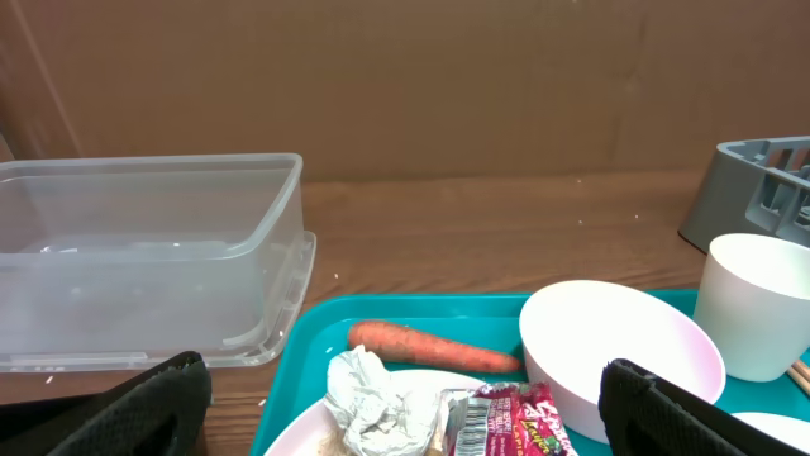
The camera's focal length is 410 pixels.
Operator: Between the pale plate located at (308, 430) and the red shiny snack wrapper, which sits closer to the robot's fingertips?
Robot: red shiny snack wrapper
Operator: From the camera's view, does the gripper sit left or right of the white tissue?
Robot: right
Operator: Is the orange carrot down or up from the red shiny snack wrapper as it appears in the image?
Robot: up
Operator: To get to the orange carrot, what vertical direction in the photo does the white tissue need to move in?
Robot: up
